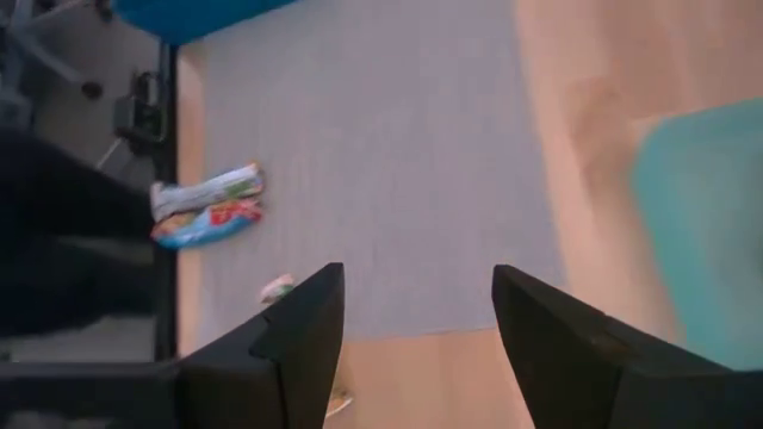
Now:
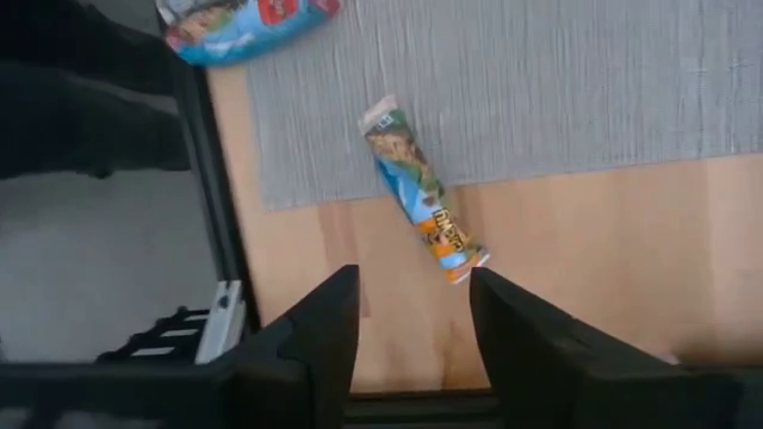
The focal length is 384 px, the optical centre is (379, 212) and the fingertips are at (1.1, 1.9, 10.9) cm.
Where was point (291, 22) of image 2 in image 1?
[228, 224]
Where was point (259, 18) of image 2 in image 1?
[210, 221]
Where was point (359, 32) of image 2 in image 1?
[271, 234]
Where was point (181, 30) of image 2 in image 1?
[163, 226]
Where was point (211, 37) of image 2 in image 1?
[180, 231]
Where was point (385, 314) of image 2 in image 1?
out of view
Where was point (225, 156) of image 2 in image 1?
[177, 304]
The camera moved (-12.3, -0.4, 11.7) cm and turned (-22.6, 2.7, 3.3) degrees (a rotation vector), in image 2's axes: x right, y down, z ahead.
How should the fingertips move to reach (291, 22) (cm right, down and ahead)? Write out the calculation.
Match in image 1: (228, 224)
Lens distortion: small
Without the rotation = (228, 224) rotated by (22.6, -2.7, -3.3) degrees = (192, 75)
Parallax in x = 192 - 291 = -99 px
Pixels from centre = 192 - 379 = -187 px
Depth = (focal length * move right - pixels from centre * move ahead) / parallax = (384 * (-12.3) - (-187) * 11.7) / (-99) = (-4723.2 - (-2187.9)) / (-99) = -2535.3 / (-99) = 25.6 cm
Right of the camera = (x - centre x) * depth / focal length = (291 - 379) * 25.6 / 384 = -5.9 cm
Down from the camera = (y - centre y) * depth / focal length = (22 - 212) * 25.6 / 384 = -12.7 cm
Offset = (right, down, depth) - fingertips = (-5.9, -12.7, 25.6) - (1.1, 1.9, 10.9) = (-7.0, -14.6, 14.7) cm
Would closing now pinch that exact spot? no
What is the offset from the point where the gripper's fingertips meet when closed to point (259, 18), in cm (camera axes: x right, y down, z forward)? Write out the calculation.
Match in image 1: (210, 221)
Lens distortion: small
Without the rotation = (210, 221) rotated by (22.6, -2.7, -3.3) degrees = (172, 73)
Parallax in x = 172 - 259 = -87 px
Pixels from centre = 172 - 379 = -207 px
Depth = (focal length * move right - pixels from centre * move ahead) / parallax = (384 * (-12.3) - (-207) * 11.7) / (-87) = (-4723.2 - (-2421.9)) / (-87) = -2301.3 / (-87) = 26.5 cm
Right of the camera: about -8.4 cm
Down from the camera: about -13.6 cm
Offset = (right, down, depth) - fingertips = (-8.4, -13.6, 26.5) - (1.1, 1.9, 10.9) = (-9.5, -15.5, 15.6) cm
Would closing now pinch that exact spot? no
